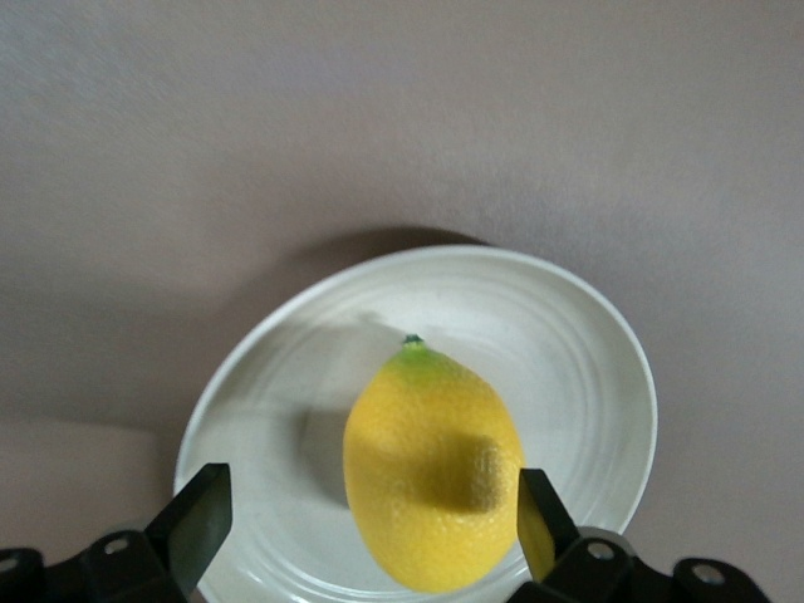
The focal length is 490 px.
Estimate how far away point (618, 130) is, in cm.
19.4
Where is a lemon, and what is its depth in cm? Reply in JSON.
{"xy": [431, 470], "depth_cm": 14.9}
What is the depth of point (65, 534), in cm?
19.2
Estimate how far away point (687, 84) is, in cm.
19.5
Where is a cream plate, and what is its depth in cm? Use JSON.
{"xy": [578, 352], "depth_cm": 20.4}
